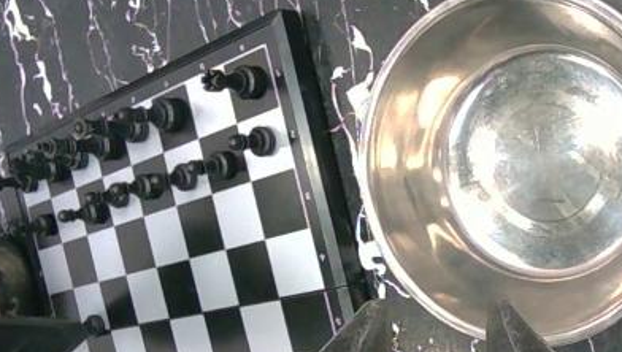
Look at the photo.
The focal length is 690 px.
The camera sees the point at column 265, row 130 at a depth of 14.3 in.
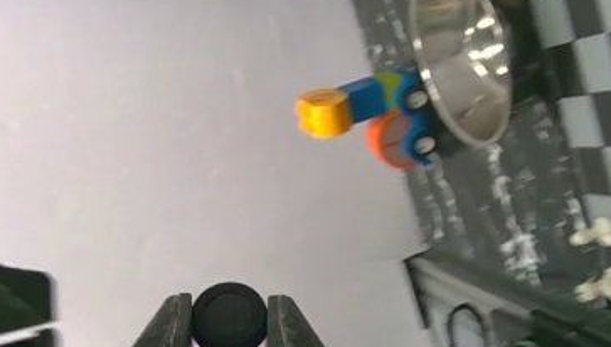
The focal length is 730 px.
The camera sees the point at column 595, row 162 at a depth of 18.1 in.
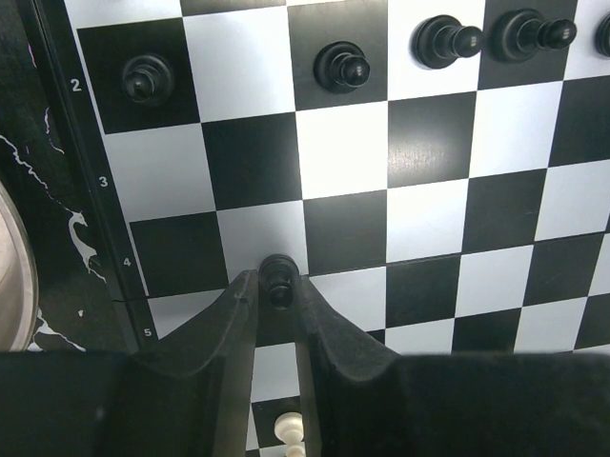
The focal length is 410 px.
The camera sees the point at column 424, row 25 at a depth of 5.2 in.
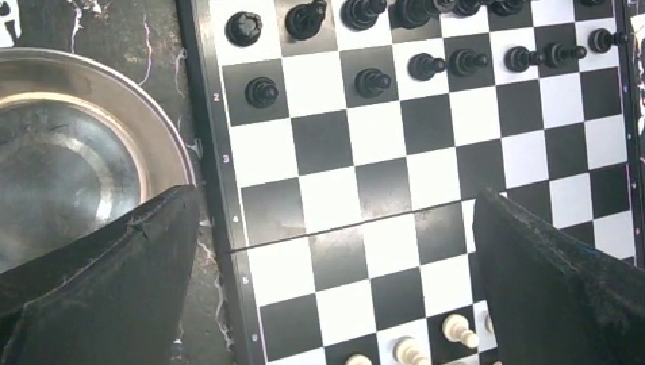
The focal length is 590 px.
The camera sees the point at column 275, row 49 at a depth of 11.9 in.
